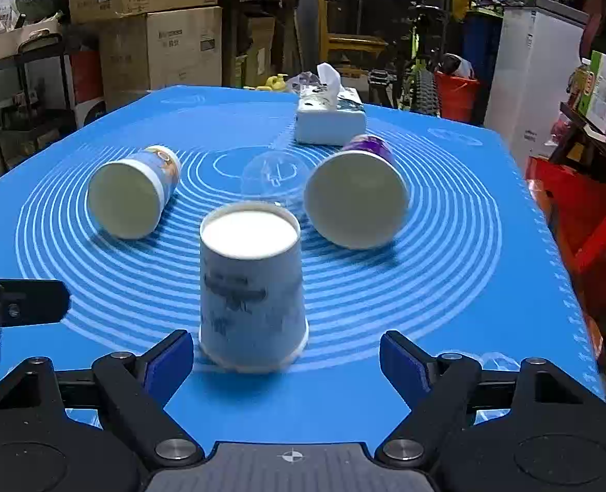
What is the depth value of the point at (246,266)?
Maybe 0.178 m.

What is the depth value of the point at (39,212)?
Maybe 0.338 m.

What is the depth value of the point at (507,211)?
Maybe 0.386 m.

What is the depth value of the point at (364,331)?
Maybe 0.243 m.

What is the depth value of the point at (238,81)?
Maybe 1.499 m.

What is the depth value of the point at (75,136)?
Maybe 0.514 m.

